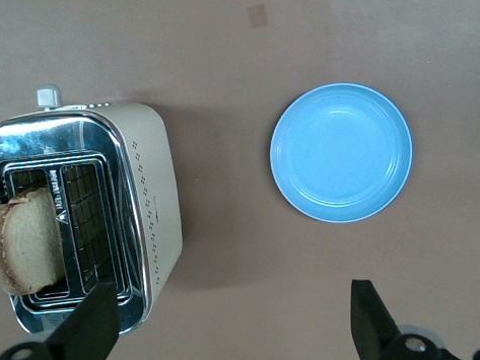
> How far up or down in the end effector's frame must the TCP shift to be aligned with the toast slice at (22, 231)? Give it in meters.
Down by 0.046 m.
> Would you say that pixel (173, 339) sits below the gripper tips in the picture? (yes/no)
Yes.
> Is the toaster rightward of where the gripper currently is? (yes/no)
No.
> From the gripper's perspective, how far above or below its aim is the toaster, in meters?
Up by 0.027 m.
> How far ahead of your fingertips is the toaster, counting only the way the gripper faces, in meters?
Around 0.229 m.
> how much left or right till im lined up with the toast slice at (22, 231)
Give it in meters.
Left by 0.223 m.
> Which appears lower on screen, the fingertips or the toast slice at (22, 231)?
The fingertips.
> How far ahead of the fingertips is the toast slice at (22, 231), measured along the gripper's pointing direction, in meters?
Around 0.212 m.
